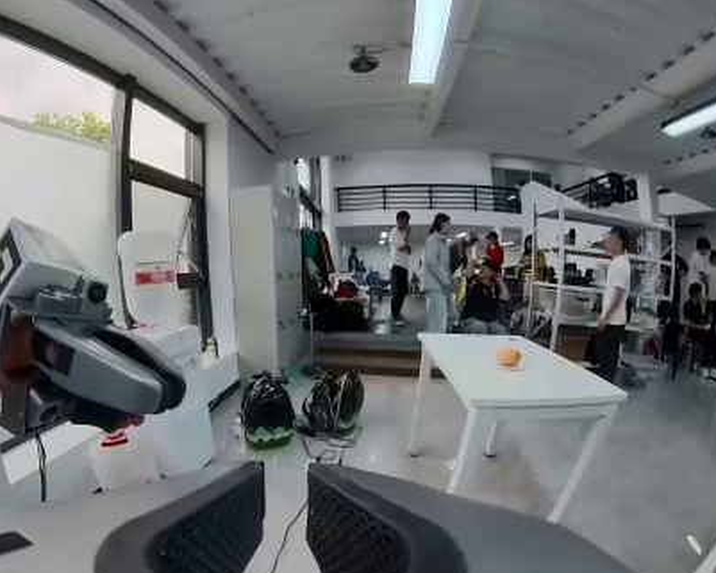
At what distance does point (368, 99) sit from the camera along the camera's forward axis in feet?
9.232

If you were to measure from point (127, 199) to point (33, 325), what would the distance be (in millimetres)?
1968

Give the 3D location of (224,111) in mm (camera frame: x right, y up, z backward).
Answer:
(-1157, 1738, -2218)

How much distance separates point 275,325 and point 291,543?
5.766ft

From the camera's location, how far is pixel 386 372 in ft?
9.836

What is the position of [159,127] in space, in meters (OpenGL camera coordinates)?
(-1.564, 1.458, -1.797)

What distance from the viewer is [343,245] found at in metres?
6.480

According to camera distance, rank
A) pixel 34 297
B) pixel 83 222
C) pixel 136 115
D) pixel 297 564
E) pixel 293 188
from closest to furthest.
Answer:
pixel 34 297
pixel 297 564
pixel 83 222
pixel 136 115
pixel 293 188

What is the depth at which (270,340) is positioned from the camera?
7.635 ft

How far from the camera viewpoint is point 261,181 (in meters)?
3.150

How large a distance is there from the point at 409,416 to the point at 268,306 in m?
1.536

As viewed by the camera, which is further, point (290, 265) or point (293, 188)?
point (293, 188)

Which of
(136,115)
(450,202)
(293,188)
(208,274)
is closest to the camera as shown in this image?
(136,115)

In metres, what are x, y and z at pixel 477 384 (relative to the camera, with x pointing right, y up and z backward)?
(0.407, -0.306, -0.859)

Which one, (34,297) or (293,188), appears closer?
(34,297)

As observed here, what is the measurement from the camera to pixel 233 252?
230.7 cm

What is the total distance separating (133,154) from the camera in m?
1.507

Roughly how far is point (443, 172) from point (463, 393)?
23.087 feet

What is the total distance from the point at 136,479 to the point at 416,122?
4.200 meters

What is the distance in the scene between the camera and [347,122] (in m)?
3.300

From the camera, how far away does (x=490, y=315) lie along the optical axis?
3.424m

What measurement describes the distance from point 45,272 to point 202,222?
260.7 centimetres

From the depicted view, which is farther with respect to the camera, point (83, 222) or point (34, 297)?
point (83, 222)
